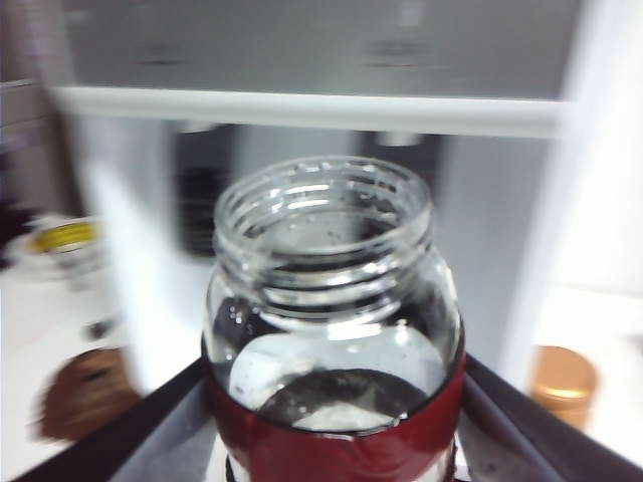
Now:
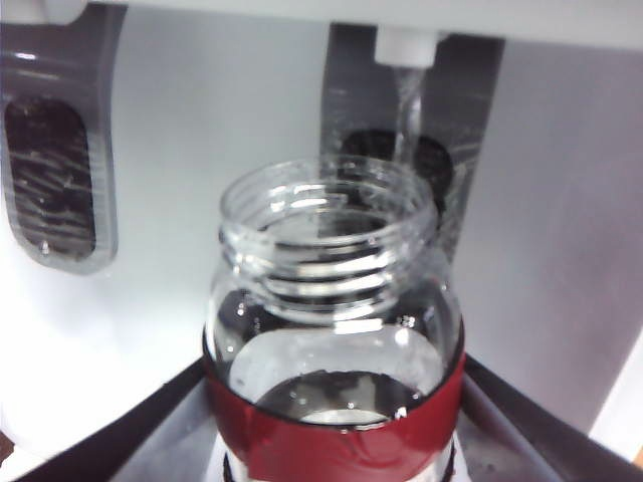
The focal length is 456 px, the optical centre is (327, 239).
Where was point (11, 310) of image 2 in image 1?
[164, 286]
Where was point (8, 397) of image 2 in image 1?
[160, 348]
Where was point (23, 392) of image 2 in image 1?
[169, 345]
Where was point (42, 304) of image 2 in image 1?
[184, 281]
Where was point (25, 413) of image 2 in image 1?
[170, 360]
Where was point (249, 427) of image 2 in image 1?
on the gripper
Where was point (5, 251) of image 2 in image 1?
[163, 245]
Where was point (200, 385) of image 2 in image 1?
on the gripper
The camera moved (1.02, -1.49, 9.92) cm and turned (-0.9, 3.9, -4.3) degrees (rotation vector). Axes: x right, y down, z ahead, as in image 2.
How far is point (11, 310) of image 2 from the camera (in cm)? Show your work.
In image 1: (164, 286)
Lens distortion: small
Without the rotation = (164, 286) rotated by (0.9, -3.9, 4.3) degrees = (125, 266)
Shift in x = 125 - 11 = 114 px
Pixels from centre = 125 - 327 = -202 px
Depth = (focal length * move right - pixels from centre * move ahead) / shift = (456 * 1.02 - (-202) * 9.92) / 114 = (465.12 - (-2003.84)) / 114 = 2468.96 / 114 = 21.7 cm
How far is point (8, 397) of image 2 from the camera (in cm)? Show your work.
In image 1: (160, 348)
Lens distortion: small
Without the rotation = (160, 348) rotated by (0.9, -3.9, 4.3) degrees = (117, 329)
Shift in x = 117 - 8 = 109 px
Pixels from centre = 117 - 327 = -210 px
Depth = (focal length * move right - pixels from centre * move ahead) / shift = (456 * 1.02 - (-210) * 9.92) / 109 = (465.12 - (-2083.2)) / 109 = 2548.32 / 109 = 23.4 cm
